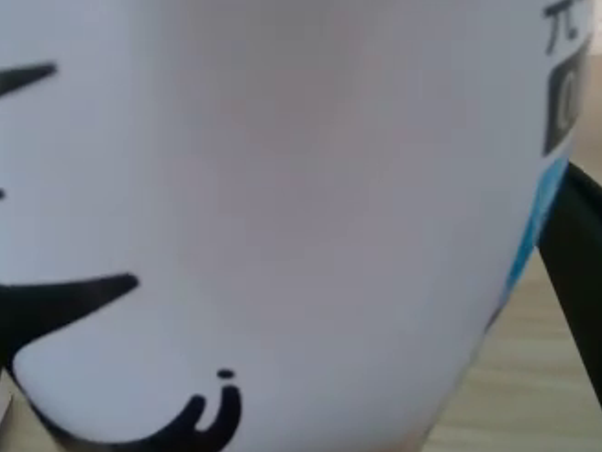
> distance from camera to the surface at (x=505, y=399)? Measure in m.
Looks like 0.21 m.
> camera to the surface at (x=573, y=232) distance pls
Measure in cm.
11 cm, roughly.
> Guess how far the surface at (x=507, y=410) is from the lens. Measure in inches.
Somewhere near 8 in.
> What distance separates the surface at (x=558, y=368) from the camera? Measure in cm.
Depth: 22 cm.
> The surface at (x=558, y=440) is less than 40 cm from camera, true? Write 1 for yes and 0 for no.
1
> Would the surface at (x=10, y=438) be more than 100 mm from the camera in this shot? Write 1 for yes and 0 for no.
1
